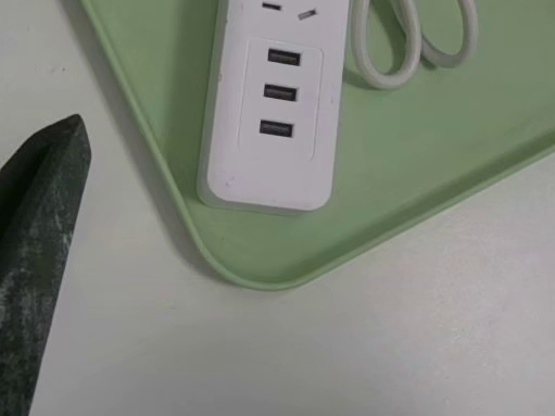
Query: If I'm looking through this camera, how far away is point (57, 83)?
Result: About 278 millimetres
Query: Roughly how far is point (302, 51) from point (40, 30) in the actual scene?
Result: About 106 millimetres
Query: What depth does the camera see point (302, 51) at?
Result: About 266 millimetres
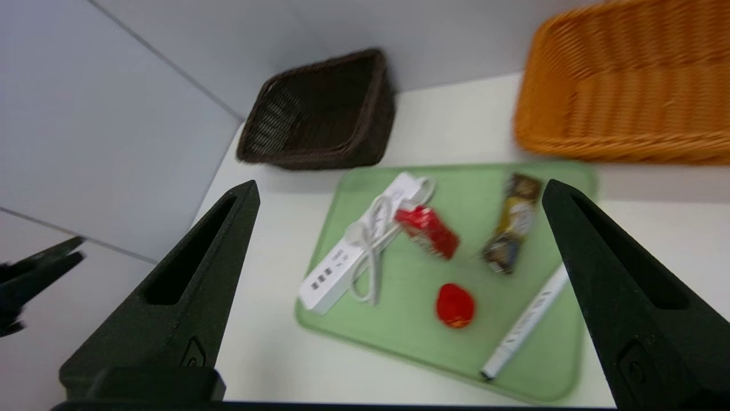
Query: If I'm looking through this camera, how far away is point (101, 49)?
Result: About 702 millimetres
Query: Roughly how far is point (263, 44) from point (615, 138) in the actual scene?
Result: About 581 millimetres
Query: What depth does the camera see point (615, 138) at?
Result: About 338 millimetres
